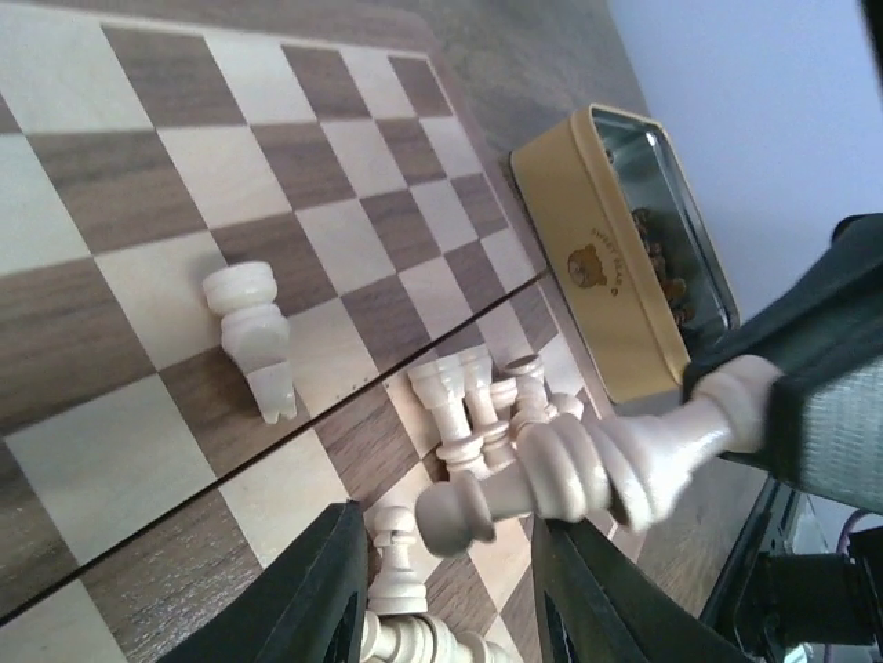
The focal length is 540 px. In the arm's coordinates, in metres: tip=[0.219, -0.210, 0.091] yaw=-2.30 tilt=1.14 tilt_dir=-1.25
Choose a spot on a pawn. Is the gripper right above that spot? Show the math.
Pawn: pixel (396, 593)
Where the gripper would land: (450, 533)
Offset right in the image ≈ 0.027 m (as if seen from straight overhead; perspective puts the point's pixel left of the landing spot)
Offset up in the image ≈ -0.008 m
Image right, in the arm's axes = (cos(yaw), sin(yaw)) = (cos(-2.30), sin(-2.30)) = (-0.666, -0.746)
Image up, in the arm's axes = (-sin(yaw), cos(yaw)) = (0.746, -0.666)
Move = offset right × image right + offset up × image up = 0.027 × (-0.666, -0.746) + (-0.008) × (0.746, -0.666) = (-0.024, -0.015) m
New position = tip + move = (0.219, -0.210) + (-0.024, -0.015) = (0.195, -0.225) m
Length of the move = √((-0.024)² + (-0.015)²) = 0.028 m
Lined up (within 0.02 m)? 0.028 ≥ 0.02, so no
